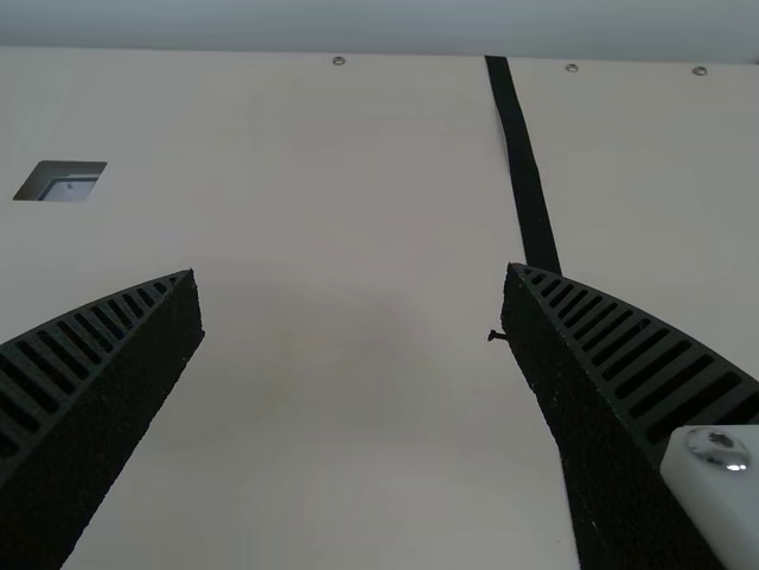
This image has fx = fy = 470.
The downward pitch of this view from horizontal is 53 deg.
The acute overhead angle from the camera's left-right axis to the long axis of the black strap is 88 deg.
